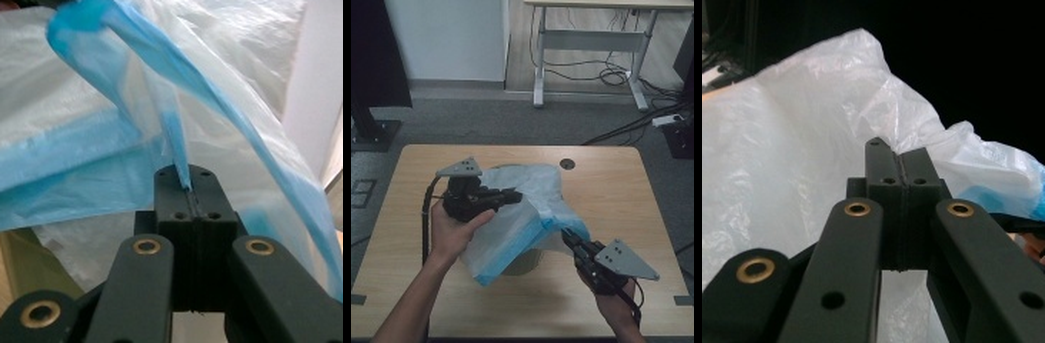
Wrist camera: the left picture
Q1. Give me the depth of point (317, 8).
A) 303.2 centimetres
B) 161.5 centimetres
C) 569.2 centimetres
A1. B) 161.5 centimetres

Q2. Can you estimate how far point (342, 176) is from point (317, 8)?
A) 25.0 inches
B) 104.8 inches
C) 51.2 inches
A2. C) 51.2 inches

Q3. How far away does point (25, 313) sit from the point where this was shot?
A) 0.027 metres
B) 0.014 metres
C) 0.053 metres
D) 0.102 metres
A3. C) 0.053 metres

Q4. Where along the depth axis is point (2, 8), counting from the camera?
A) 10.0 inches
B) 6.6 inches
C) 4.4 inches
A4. B) 6.6 inches

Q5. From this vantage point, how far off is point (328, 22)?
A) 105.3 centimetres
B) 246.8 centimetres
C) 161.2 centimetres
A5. C) 161.2 centimetres

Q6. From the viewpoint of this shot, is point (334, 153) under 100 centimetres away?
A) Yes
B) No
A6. B) No

